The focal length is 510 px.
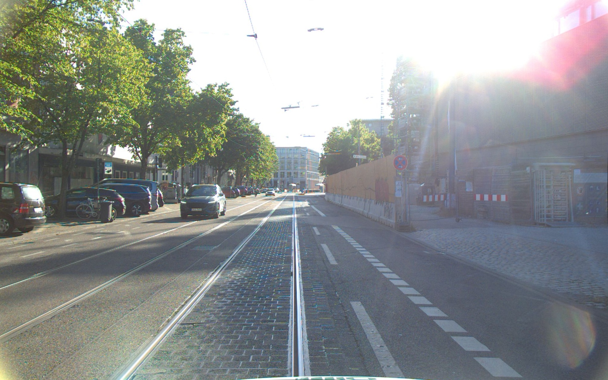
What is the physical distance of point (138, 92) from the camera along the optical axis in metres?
26.5

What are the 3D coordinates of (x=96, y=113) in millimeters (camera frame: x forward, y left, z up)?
(24723, 10271, 3372)

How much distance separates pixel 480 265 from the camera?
11.3m

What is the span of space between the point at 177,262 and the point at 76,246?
4.49m

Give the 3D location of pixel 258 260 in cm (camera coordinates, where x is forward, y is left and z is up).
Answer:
(1067, 105, -146)

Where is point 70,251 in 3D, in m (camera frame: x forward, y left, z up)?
(11.88, 5.55, -1.43)

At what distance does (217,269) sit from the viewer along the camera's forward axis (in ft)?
31.1

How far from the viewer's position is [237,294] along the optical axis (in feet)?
23.4

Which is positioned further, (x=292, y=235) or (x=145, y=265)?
(x=292, y=235)

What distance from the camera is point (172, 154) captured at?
41.0m

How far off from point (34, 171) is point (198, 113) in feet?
32.8

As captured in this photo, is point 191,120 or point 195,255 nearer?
point 195,255

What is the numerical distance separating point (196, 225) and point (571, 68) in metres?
30.8

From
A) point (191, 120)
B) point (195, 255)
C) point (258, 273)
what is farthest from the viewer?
point (191, 120)

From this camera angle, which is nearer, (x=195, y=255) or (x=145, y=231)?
(x=195, y=255)

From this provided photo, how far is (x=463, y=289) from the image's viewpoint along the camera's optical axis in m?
8.13

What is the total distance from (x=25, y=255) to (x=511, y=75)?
42.9m

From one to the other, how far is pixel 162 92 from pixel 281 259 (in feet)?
74.6

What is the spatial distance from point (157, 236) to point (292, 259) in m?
6.29

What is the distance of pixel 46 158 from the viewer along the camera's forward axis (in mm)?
30827

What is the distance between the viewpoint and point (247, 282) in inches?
322

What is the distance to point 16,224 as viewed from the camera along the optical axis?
16432mm

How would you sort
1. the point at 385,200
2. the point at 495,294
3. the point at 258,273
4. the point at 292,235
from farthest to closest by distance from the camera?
the point at 385,200
the point at 292,235
the point at 258,273
the point at 495,294
